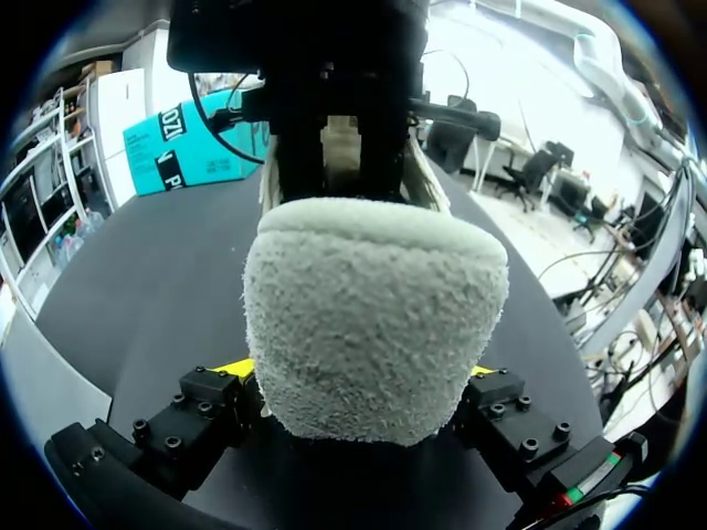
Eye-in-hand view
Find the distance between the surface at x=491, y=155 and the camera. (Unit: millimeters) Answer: That's 2357 millimeters.
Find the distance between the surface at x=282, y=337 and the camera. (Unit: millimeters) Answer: That's 54 millimeters.
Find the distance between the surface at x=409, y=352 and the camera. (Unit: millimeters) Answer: That's 52 millimeters.
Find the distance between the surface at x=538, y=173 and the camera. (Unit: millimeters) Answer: That's 2011 millimeters.
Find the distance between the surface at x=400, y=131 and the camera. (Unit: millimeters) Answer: That's 87 millimeters.
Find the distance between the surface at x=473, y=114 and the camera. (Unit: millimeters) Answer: That's 76 millimeters.
